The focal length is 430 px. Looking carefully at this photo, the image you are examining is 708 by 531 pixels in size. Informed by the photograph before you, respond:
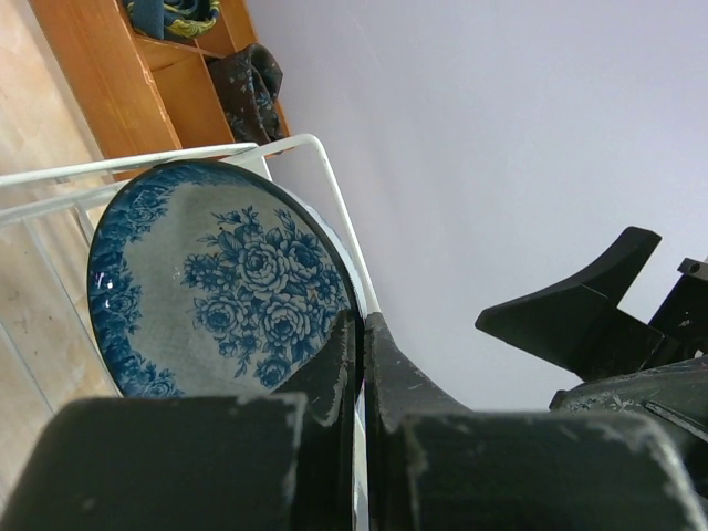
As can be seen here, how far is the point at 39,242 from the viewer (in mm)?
206

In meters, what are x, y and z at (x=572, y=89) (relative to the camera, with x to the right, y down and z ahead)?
(0.242, -0.201, 0.487)

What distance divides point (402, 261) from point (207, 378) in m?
0.439

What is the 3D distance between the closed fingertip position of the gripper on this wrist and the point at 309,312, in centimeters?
2.4

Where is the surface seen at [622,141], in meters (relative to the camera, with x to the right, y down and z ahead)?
(0.309, -0.147, 0.503)

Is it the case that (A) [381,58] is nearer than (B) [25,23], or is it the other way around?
(B) [25,23]

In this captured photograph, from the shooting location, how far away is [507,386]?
0.664 meters

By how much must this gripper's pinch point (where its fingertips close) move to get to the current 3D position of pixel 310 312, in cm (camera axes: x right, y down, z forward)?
(-1.9, -0.2, 1.3)

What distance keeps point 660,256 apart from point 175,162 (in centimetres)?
61.0

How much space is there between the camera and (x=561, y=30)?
18.28 inches

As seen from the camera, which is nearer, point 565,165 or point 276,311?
point 276,311

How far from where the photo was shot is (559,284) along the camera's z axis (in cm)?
26.8

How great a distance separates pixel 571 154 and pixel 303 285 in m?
0.472

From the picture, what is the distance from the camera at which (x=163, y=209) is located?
15.8cm

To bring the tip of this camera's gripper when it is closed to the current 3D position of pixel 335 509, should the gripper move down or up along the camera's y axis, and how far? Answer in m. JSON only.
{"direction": "down", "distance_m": 0.019}

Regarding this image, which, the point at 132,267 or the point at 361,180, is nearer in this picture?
the point at 132,267

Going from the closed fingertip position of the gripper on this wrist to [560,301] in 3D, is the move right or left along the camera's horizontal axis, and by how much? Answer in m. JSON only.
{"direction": "right", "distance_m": 0.121}

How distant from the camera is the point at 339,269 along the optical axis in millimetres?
144

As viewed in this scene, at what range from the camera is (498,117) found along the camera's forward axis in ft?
1.663

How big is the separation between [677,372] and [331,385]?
0.502 ft

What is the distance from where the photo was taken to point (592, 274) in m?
0.265

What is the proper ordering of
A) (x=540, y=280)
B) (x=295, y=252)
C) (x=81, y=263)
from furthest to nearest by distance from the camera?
(x=540, y=280), (x=81, y=263), (x=295, y=252)

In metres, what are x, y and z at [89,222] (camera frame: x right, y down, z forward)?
(-0.149, -0.024, 0.236)

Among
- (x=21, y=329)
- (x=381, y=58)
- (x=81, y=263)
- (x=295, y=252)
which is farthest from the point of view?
(x=381, y=58)

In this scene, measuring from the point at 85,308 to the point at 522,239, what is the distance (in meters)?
0.498

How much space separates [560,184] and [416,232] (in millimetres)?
187

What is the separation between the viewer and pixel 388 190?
1.816ft
